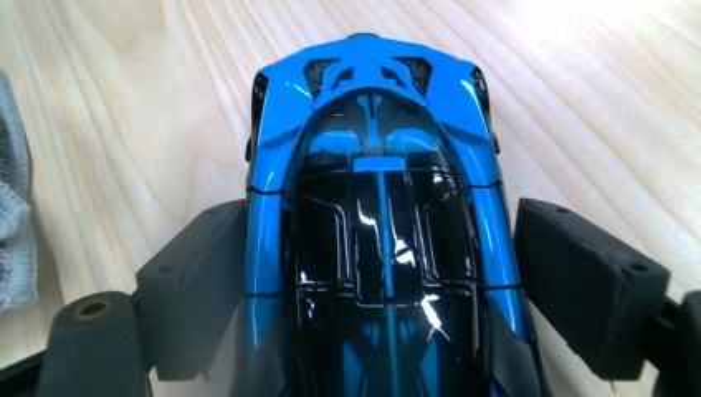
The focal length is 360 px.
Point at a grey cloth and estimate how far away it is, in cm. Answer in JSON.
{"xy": [19, 253], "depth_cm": 8.8}
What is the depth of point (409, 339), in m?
0.065
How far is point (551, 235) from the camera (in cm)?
7.5
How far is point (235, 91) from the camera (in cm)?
13.2
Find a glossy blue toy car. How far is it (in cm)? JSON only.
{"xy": [387, 315], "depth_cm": 6.6}
